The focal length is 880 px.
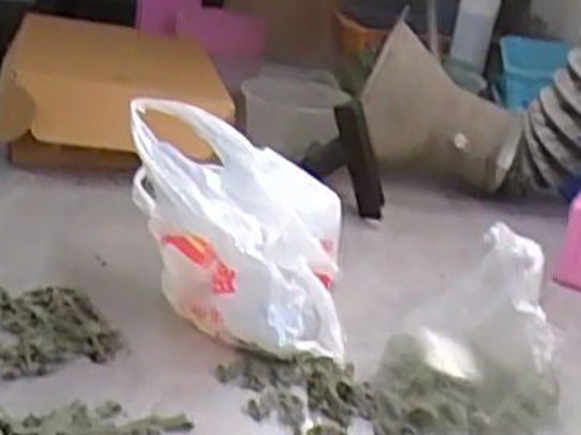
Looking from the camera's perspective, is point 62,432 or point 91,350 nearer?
point 62,432

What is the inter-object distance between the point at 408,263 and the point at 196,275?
289 mm

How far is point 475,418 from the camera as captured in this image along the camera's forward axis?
2.069ft

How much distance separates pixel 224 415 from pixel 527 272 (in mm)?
236

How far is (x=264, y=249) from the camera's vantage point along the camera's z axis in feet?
2.106

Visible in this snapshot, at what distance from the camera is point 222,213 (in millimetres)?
655

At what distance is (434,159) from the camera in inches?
43.06

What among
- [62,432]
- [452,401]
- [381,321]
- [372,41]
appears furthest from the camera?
[372,41]

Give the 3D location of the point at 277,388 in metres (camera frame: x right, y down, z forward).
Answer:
(-0.010, 0.130, 0.667)

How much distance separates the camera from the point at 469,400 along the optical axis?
0.644 meters

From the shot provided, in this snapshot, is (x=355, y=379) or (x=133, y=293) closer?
(x=355, y=379)

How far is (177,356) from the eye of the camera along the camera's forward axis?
2.321ft

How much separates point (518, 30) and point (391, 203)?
0.647 m

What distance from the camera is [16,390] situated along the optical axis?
2.048 ft

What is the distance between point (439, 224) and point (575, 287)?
169mm

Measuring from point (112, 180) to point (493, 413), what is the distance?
520 millimetres

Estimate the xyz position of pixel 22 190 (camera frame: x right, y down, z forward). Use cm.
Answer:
(-30.8, -3.1, 99.9)

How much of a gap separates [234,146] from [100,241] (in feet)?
0.787

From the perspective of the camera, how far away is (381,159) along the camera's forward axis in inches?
43.86

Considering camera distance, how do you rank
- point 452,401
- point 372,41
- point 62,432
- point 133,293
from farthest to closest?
point 372,41 → point 133,293 → point 452,401 → point 62,432

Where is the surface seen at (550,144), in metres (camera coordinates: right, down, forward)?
(0.310, -0.087, 1.072)

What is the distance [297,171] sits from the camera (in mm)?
790
